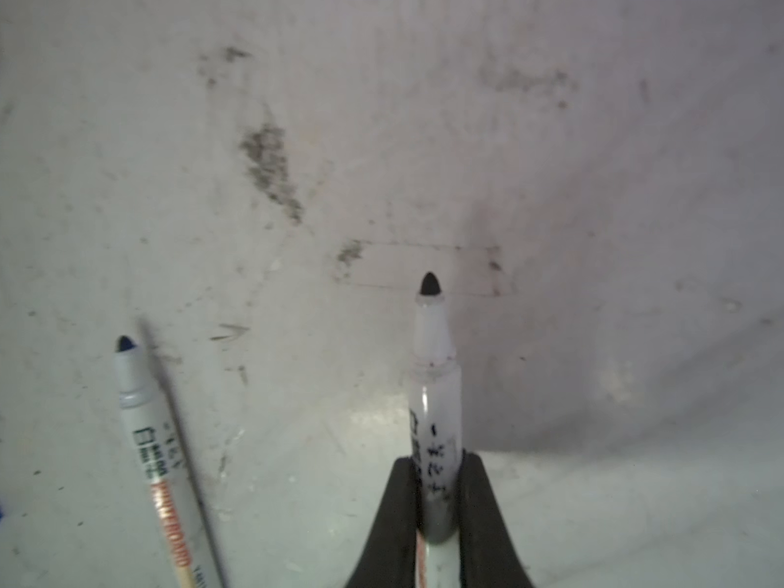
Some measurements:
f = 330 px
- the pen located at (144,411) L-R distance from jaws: 10.5cm left
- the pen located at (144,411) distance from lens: 12.0cm
